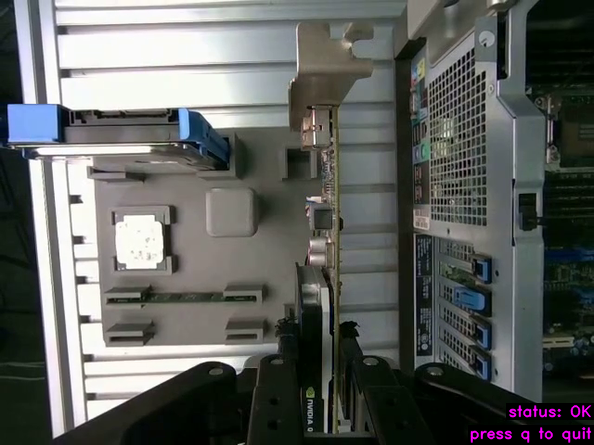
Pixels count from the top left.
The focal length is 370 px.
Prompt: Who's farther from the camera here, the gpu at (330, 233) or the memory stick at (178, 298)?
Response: the memory stick

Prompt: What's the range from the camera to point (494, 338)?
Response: around 8.5 inches

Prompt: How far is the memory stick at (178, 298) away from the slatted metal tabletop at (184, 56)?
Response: around 9.0 inches

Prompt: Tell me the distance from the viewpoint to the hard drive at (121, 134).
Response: around 7.8 inches

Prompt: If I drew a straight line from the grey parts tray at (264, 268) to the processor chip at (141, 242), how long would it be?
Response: around 4.6 inches

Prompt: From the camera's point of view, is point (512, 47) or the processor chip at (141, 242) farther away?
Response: the processor chip at (141, 242)

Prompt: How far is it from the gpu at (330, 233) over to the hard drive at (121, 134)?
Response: around 5.2 inches

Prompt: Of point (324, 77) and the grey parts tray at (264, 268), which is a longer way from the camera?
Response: the grey parts tray at (264, 268)

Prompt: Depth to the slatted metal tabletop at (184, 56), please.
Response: around 13.6 inches

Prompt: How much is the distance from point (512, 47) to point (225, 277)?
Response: around 11.2 inches

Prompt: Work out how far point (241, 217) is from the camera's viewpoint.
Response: around 8.3 inches

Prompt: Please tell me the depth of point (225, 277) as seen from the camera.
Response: around 14.0 inches

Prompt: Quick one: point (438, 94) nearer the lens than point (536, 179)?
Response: no

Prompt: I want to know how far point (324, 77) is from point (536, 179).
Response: around 5.4 inches

